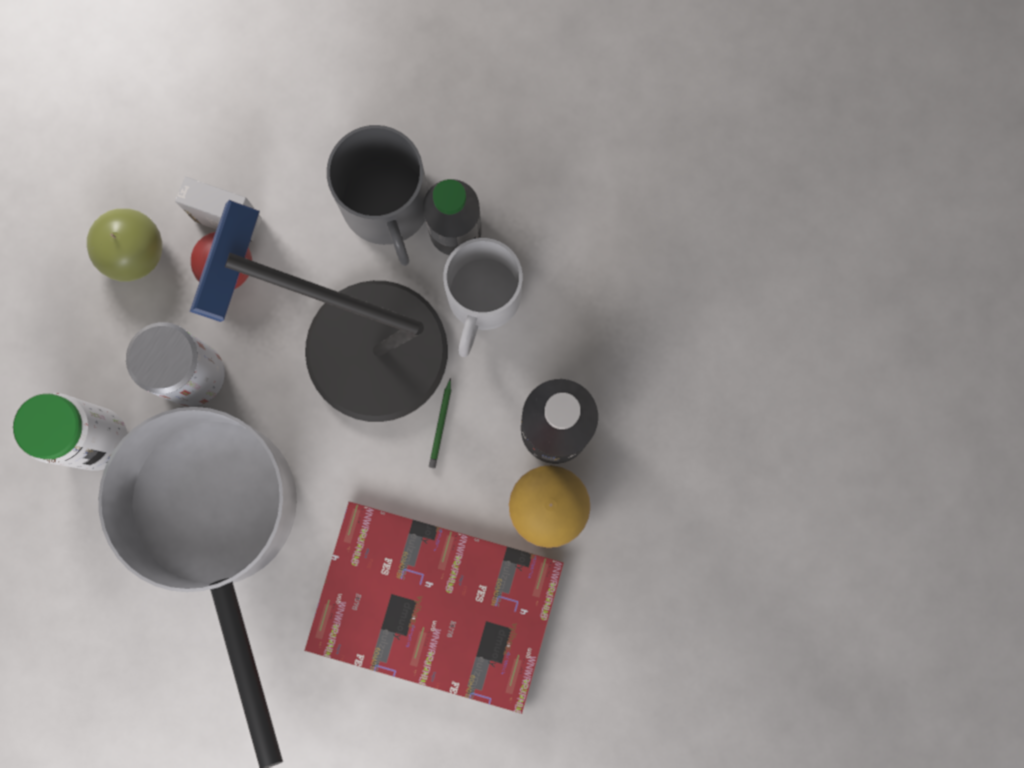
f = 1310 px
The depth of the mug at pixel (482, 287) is 1.32 m.
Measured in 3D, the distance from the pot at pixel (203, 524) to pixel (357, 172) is 0.39 m.
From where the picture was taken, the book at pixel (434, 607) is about 1.27 m away.
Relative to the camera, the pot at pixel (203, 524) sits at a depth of 1.29 m.
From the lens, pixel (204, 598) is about 1.29 m away.
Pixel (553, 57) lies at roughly 1.36 m from the camera.
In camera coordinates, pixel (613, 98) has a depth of 1.35 m.
